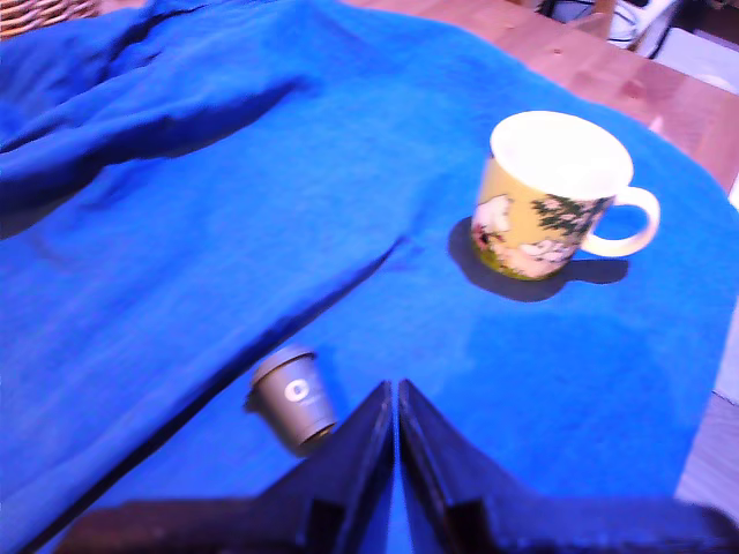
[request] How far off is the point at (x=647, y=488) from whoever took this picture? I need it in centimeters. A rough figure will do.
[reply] Somewhere near 26 cm.
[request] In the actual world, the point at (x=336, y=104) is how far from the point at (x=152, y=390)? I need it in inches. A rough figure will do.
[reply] They're about 12 in apart.
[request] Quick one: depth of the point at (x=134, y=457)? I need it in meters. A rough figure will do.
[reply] Estimated at 0.24 m.
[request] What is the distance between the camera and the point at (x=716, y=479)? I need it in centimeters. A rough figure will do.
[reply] Around 27 cm.
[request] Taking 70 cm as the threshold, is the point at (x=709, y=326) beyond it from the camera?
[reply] no
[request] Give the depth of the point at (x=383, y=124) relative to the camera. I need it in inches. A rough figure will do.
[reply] Depth: 17 in.
